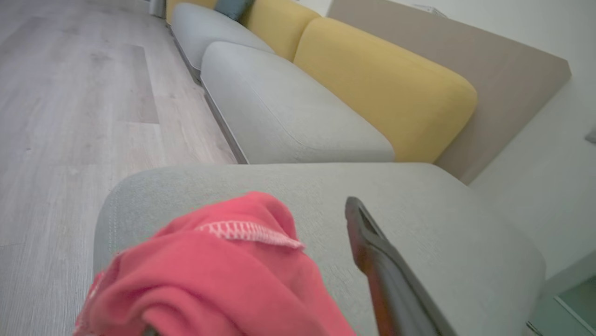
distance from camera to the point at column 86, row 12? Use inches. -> 84.8 inches
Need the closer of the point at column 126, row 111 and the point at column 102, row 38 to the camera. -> The point at column 126, row 111
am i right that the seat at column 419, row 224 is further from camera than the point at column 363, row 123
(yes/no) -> No
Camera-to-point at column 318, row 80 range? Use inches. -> 58.2 inches
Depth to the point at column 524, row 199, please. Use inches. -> 39.7 inches
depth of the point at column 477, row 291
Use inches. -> 16.8 inches
